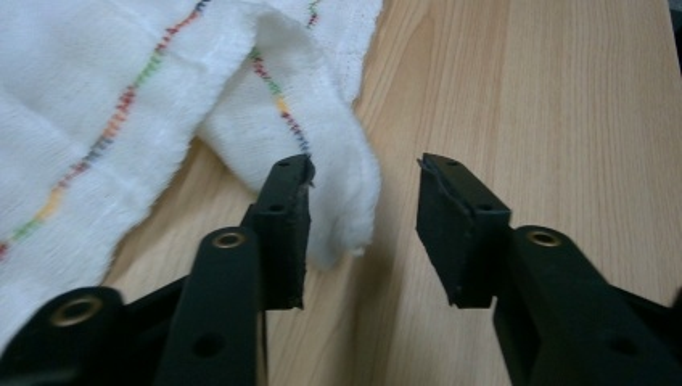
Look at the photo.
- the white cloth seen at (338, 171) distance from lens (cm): 11.7
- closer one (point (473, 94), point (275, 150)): point (275, 150)
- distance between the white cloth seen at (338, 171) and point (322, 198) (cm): 1.1
